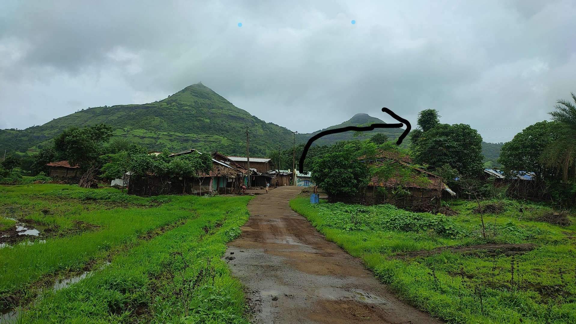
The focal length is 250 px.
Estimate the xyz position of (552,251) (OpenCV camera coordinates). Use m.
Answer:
(9.70, 3.30, 9.21)

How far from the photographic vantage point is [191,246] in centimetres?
903

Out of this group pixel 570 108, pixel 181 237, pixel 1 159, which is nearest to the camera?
pixel 181 237

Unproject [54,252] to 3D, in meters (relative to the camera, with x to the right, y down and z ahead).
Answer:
(-7.02, 2.73, 7.55)

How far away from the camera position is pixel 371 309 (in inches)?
207

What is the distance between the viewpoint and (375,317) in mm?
4938

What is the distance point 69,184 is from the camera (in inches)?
1348

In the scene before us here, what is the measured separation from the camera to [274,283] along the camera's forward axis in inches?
245

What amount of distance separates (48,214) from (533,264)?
73.4 ft

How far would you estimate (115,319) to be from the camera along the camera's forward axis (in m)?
4.50

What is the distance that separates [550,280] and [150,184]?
92.0ft

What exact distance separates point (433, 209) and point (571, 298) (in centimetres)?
1592

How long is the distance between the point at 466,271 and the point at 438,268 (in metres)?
0.79

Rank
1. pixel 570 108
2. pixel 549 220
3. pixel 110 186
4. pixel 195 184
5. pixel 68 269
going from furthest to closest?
pixel 110 186
pixel 195 184
pixel 570 108
pixel 549 220
pixel 68 269

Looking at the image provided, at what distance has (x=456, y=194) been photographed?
25938mm

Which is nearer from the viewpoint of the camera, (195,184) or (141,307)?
(141,307)

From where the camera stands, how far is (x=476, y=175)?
96.6 ft

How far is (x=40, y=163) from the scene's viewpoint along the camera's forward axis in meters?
44.8

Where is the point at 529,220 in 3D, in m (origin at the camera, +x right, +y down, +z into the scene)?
(15.58, 3.75, 16.20)

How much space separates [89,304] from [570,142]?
95.3ft

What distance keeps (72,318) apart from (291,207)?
17958mm

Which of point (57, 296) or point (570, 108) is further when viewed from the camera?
point (570, 108)

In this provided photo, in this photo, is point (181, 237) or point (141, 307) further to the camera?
point (181, 237)
